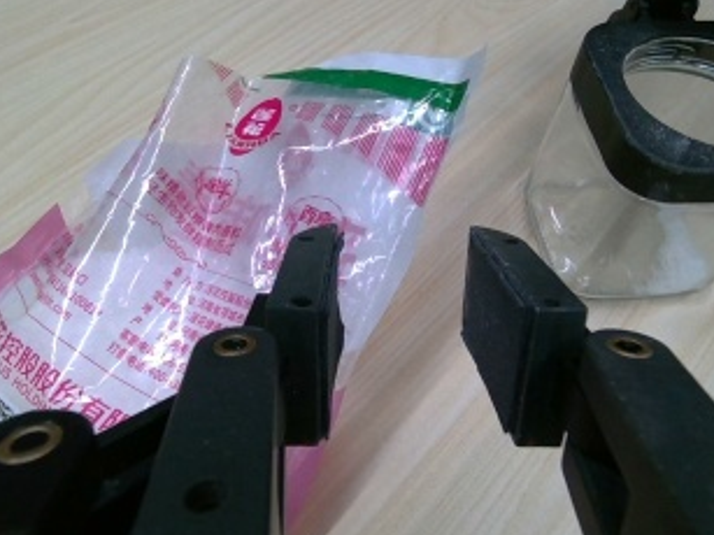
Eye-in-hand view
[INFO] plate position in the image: Not in the image.
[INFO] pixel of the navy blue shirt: Navy blue shirt not visible.
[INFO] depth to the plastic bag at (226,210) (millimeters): 181
